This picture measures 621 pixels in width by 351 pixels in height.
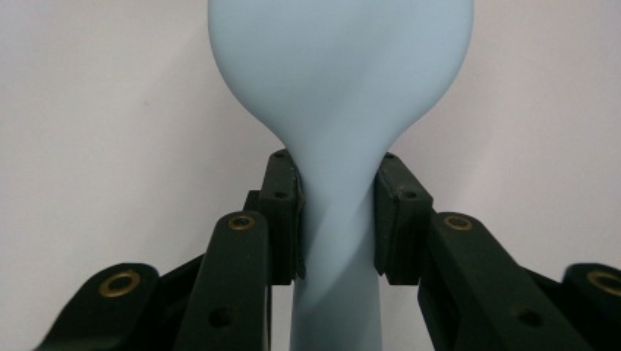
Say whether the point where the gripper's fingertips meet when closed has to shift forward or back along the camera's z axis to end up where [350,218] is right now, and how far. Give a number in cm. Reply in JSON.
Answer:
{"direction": "back", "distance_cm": 1.9}

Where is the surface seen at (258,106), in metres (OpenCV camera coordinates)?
(-0.015, -0.020, 0.089)

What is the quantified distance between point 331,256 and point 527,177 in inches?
5.85

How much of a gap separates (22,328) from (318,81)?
19.0 centimetres

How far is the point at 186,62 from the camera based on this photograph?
0.643 feet

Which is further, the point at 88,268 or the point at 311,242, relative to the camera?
the point at 88,268

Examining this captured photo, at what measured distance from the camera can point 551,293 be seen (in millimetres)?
66

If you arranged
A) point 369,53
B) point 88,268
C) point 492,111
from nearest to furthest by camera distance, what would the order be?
point 369,53 → point 88,268 → point 492,111

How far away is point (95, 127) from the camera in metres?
0.184

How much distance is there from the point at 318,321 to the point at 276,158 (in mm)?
52

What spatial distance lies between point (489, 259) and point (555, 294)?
1.7 centimetres

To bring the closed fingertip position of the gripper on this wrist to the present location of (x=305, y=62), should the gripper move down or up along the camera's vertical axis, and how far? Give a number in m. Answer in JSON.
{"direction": "up", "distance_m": 0.031}

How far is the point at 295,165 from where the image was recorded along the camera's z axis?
99 mm

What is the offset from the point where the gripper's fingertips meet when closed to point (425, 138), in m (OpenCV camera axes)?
(0.057, -0.024, 0.073)

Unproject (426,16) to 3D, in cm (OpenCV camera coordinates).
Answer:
(2.9, -4.0, 7.8)

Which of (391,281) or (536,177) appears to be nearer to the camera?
(391,281)

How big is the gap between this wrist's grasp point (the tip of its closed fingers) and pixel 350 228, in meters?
0.023

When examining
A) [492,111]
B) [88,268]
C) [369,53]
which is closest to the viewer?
[369,53]

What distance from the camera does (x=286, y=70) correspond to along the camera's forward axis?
83 mm

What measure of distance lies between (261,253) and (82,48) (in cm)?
21.1

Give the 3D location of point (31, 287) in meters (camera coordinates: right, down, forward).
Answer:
(-0.143, 0.057, 0.161)

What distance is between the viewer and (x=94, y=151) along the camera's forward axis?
0.592 ft

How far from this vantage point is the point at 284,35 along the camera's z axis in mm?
80

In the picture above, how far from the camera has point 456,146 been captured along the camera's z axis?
0.184 m

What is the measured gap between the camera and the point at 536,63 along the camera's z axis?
199 mm

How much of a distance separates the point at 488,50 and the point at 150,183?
0.221 m
